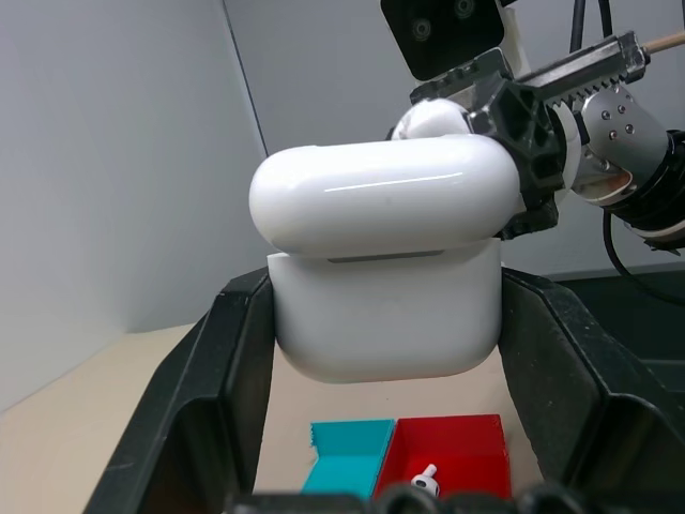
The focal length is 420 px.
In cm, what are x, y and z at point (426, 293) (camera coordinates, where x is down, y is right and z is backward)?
(0.7, 1.7, -8.6)

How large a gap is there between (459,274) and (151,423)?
0.060 meters

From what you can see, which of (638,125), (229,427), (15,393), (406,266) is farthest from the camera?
(15,393)

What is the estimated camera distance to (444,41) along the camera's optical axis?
15.8 cm

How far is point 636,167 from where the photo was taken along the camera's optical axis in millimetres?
241

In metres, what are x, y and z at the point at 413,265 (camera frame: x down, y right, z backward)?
(0.001, 0.014, -0.085)

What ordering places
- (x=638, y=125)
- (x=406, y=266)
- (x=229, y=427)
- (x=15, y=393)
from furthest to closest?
(x=15, y=393) → (x=638, y=125) → (x=406, y=266) → (x=229, y=427)

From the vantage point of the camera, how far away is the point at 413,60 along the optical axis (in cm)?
16.6

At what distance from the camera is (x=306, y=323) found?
0.088m

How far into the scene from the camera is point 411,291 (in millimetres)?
86

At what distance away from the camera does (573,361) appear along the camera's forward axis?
64mm

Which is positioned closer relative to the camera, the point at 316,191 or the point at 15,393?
the point at 316,191

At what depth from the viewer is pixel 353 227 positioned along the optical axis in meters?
0.073

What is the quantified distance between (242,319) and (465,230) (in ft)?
0.137

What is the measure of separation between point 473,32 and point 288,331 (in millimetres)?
130

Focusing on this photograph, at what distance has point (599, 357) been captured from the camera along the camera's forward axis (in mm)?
62

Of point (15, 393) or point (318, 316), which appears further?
point (15, 393)

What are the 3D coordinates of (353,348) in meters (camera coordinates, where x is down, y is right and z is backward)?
(0.019, 0.002, -0.089)

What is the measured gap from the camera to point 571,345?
2.58 inches

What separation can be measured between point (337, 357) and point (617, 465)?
0.051 metres

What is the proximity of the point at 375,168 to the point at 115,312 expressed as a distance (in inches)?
35.33

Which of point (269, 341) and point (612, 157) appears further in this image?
point (612, 157)
